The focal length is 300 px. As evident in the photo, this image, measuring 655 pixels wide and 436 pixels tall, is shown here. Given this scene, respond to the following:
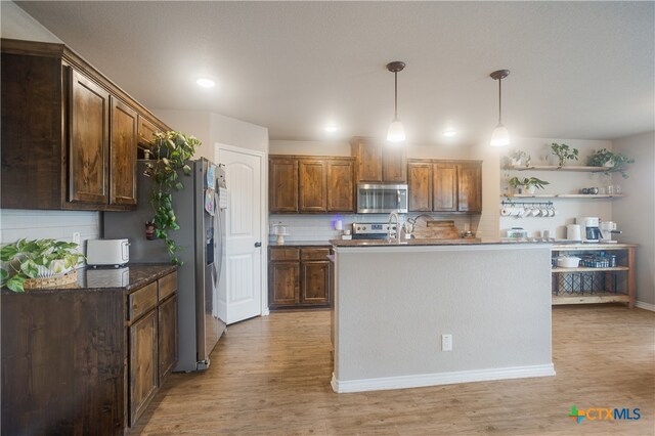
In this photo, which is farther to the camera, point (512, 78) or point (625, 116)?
point (625, 116)

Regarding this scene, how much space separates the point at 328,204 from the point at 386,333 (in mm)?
2534

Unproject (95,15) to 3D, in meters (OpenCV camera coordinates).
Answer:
(-1.38, -1.20, 1.79)

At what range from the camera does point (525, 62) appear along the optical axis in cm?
234

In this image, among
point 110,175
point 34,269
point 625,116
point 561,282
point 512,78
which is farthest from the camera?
point 561,282

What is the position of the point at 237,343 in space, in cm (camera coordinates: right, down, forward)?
(-93, 130, 313)

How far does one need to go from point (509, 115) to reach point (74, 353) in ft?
14.7

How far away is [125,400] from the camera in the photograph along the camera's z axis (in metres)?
1.68

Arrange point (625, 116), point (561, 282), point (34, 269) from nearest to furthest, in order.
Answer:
point (34, 269)
point (625, 116)
point (561, 282)

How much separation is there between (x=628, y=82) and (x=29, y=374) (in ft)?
15.9

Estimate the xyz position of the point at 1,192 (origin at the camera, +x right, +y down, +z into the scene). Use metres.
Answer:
(-1.72, -0.13, 1.59)

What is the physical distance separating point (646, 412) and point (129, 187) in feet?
13.1

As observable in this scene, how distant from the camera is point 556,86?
9.12 feet

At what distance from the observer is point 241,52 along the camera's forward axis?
86.6 inches

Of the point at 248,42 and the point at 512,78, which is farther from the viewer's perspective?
the point at 512,78

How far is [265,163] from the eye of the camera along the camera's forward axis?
4082mm

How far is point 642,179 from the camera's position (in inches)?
172

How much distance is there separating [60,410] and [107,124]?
1714 mm

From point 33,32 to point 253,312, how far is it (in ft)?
10.7

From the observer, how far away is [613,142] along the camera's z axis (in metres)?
4.81

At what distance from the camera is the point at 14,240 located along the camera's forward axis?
1.70 metres

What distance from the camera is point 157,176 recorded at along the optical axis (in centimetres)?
243

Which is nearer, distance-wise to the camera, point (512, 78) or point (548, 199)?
point (512, 78)
